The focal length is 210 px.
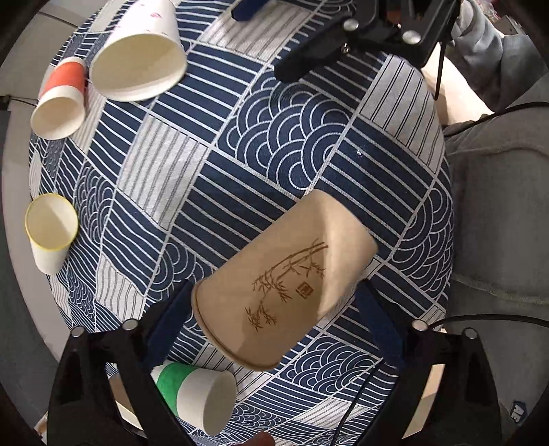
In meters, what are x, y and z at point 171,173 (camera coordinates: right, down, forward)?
(-0.069, -0.034, 0.127)

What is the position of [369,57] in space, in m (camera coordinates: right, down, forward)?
(0.065, -0.112, 0.099)

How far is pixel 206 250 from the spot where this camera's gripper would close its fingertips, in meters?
0.047

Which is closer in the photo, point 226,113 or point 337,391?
point 226,113

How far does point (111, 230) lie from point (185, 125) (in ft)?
0.355

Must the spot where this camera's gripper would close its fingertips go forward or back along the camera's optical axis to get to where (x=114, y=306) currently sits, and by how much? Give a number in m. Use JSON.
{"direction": "forward", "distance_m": 0.025}

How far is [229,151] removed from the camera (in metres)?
0.121

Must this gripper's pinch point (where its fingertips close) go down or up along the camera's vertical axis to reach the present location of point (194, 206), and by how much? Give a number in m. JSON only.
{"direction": "up", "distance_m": 0.046}

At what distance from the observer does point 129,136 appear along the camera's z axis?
4.95 inches

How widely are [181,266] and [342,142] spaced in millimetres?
133

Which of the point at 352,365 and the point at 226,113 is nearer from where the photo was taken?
the point at 226,113

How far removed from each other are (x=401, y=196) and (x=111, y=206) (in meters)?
0.214

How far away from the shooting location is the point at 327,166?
11.6 centimetres

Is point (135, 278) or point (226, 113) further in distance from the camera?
point (135, 278)

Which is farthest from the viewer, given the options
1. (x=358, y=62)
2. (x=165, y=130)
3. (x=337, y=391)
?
(x=337, y=391)

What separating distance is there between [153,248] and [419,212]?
0.185m

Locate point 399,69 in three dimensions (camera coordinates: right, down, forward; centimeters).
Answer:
(8.7, -10.7, 9.7)

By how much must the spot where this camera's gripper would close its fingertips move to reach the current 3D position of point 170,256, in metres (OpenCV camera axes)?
(-0.073, -0.012, 0.006)

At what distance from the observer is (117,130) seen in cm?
12.6

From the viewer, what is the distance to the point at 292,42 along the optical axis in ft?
0.339

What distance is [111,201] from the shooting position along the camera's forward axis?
13.6 cm

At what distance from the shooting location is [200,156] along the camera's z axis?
0.123m

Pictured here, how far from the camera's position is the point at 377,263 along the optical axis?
0.121 meters

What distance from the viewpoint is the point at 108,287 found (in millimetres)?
152

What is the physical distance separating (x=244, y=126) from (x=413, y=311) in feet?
0.573

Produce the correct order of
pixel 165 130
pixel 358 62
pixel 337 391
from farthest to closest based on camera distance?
pixel 337 391 > pixel 165 130 > pixel 358 62

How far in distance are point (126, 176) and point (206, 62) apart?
0.341 feet
